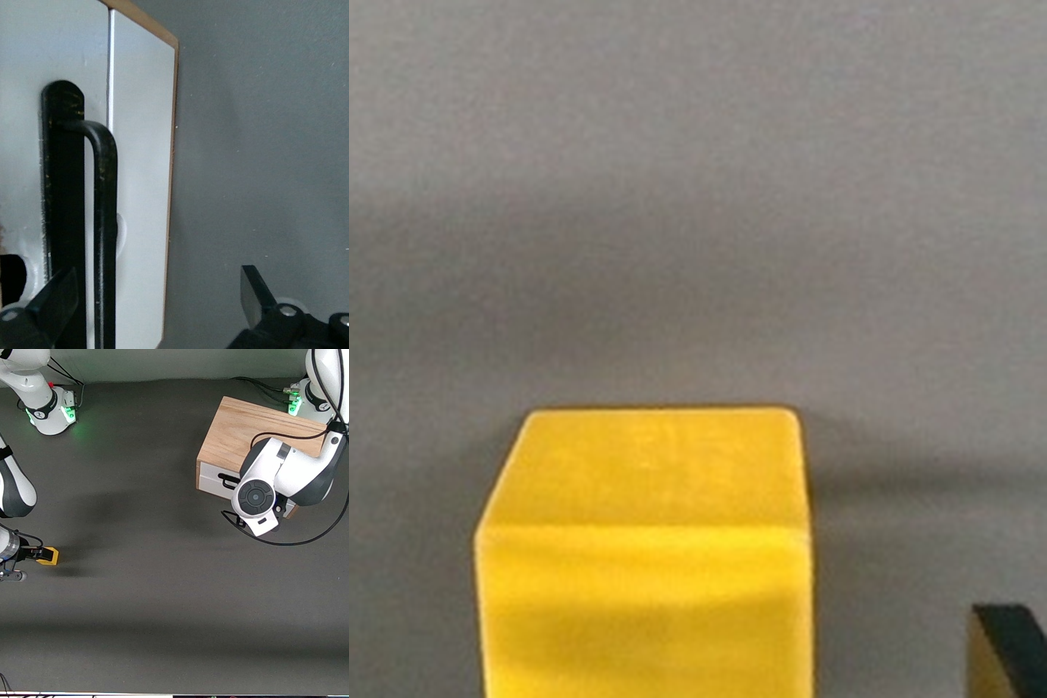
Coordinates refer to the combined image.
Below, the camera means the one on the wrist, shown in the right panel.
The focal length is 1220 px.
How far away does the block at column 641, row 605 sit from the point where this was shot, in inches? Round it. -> Roughly 7 inches from the viewpoint.
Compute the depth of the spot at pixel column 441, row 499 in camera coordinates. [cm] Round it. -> Close to 23 centimeters.
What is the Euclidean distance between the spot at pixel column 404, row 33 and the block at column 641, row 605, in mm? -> 104 millimeters
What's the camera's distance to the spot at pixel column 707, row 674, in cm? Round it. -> Around 17 centimeters.
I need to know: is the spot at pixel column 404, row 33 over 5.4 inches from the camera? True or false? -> true
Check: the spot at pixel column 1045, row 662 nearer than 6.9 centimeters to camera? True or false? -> false
